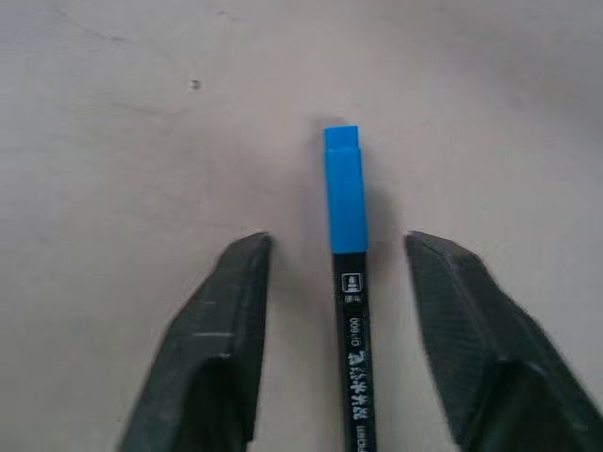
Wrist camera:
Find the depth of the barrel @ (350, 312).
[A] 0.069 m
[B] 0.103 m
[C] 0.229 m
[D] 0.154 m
[B]
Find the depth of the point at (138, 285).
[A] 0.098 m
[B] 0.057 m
[A]
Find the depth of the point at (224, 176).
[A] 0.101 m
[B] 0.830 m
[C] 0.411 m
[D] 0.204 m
[A]
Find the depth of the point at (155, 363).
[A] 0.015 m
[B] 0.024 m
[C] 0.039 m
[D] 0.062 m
[D]
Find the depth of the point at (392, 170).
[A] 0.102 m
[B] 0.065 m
[A]
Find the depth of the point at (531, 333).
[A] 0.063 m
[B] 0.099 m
[A]
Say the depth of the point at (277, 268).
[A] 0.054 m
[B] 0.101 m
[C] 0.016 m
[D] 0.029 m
[B]
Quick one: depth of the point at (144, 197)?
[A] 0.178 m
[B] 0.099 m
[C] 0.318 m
[B]
